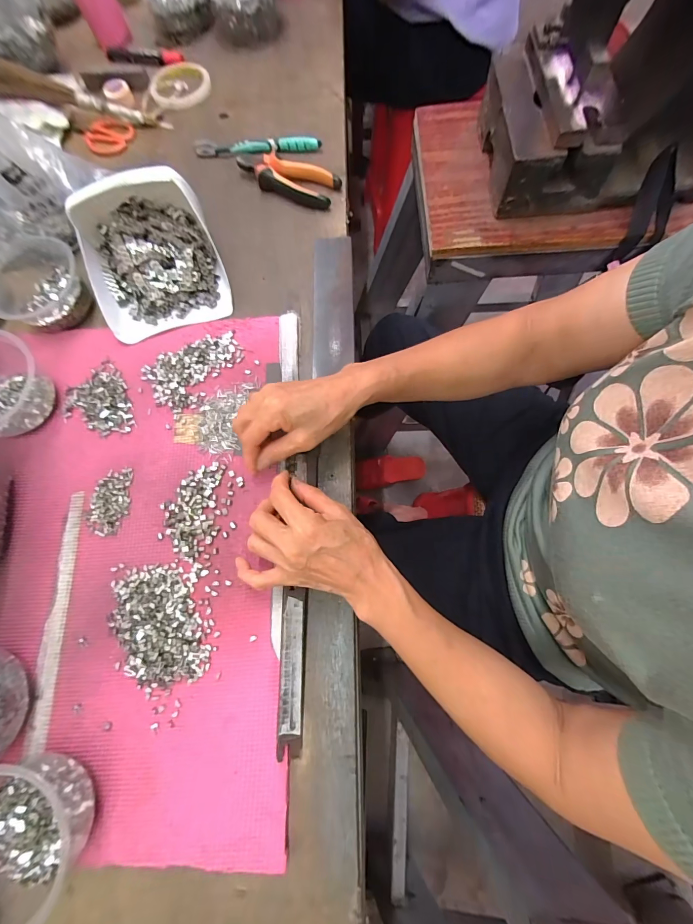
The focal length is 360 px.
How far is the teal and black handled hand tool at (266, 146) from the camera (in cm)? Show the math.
Edge pixels: (195, 149), (322, 144)
Physical span across the line of sight ≈ 18.9 cm
Span in the image = √((322 − 195)² + (149 − 144)²) = 127 px
Depth = focal length × physical span ÷ span in the image = 360 × 18.9 ÷ 127 = 53.6 cm
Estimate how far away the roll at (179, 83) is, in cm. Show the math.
Edge pixels: (148, 87), (211, 87)
Physical span across the line of sight ≈ 10.4 cm
Span in the image = 211 − 148 = 63 px
Depth = focal length × physical span ÷ span in the image = 360 × 10.4 ÷ 63 = 59.4 cm
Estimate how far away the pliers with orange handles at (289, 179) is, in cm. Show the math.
Edge pixels: (238, 158), (338, 191)
Physical span across the line of sight ≈ 14.8 cm
Span in the image = √((338 − 238)² + (191 − 158)²) = 105 px
Depth = focal length × physical span ÷ span in the image = 360 × 14.8 ÷ 105 = 50.7 cm
